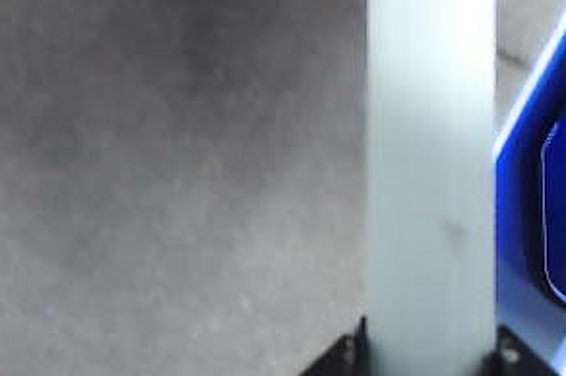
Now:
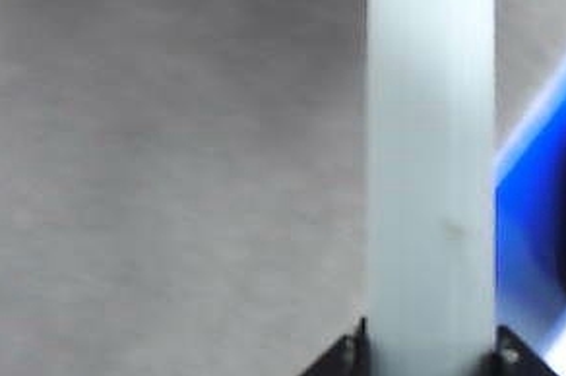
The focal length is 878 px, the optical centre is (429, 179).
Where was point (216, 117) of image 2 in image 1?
[122, 271]
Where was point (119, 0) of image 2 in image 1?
out of view
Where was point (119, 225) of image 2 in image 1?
out of view
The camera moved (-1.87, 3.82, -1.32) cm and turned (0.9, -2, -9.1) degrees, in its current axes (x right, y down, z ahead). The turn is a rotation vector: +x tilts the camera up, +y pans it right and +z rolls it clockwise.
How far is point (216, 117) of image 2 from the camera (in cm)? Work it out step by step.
Match in image 1: (122, 271)
Lens distortion: small
Corrected for the turn = (122, 271) rotated by (-0.9, 2, 9.1) degrees = (144, 237)
Disparity in y = 237 - 117 = 120 px
Pixels from centre = 237 - 179 = 58 px
Depth = (focal length · move down - pixels from centre · move ahead) / disparity = (878 · 3.82 - 58 · (-1.32)) / 120 = (3353.96 - (-76.56)) / 120 = 3430.52 / 120 = 28.6 cm
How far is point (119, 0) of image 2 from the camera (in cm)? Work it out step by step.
Match in image 1: out of view, so can't triangulate
Depth ≈ 28.6 cm
